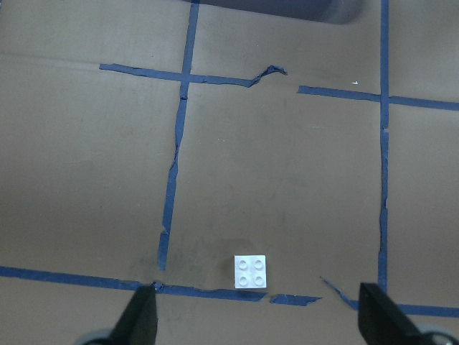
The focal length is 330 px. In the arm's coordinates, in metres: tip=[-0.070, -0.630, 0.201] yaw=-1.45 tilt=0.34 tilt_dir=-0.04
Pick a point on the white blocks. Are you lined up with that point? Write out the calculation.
White blocks: pixel (252, 270)
Where the gripper would land: (234, 270)
Error right in the picture ≈ 0.018 m
Error up in the picture ≈ 0.000 m
Picture right, in the arm's axes = (cos(yaw), sin(yaw)) = (cos(-1.45), sin(-1.45)) = (0.121, -0.993)
Picture up, in the arm's axes = (-sin(yaw), cos(yaw)) = (0.993, 0.121)
Move = error right · picture right + error up · picture up = 0.018 · (0.121, -0.993) + 0.000 · (0.993, 0.121) = (0.002, -0.018) m
New position = tip + move = (-0.070, -0.630) + (0.002, -0.018) = (-0.068, -0.648) m
Length of the move = √(0.002² + (-0.018)²) = 0.018 m
Lined up (within 0.02 m)? 0.018 < 0.02, so yes
